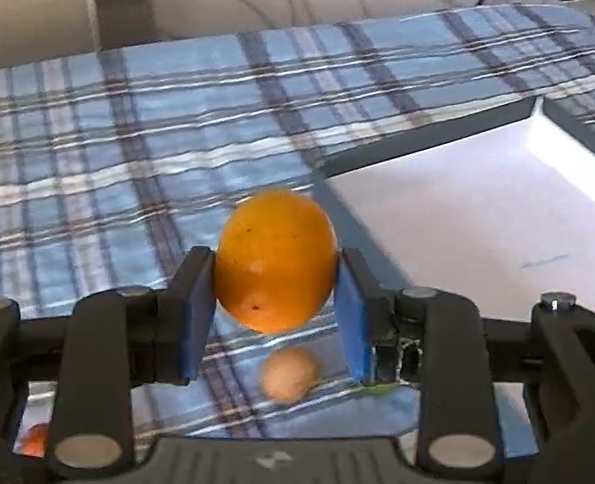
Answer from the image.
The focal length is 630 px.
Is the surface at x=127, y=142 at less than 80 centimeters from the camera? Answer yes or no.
Yes

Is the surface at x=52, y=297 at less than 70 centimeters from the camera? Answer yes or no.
Yes

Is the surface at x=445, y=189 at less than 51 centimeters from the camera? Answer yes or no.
Yes

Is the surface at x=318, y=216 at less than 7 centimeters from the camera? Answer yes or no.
No

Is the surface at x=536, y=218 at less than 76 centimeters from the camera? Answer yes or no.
Yes

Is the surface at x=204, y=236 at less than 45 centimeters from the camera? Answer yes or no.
Yes

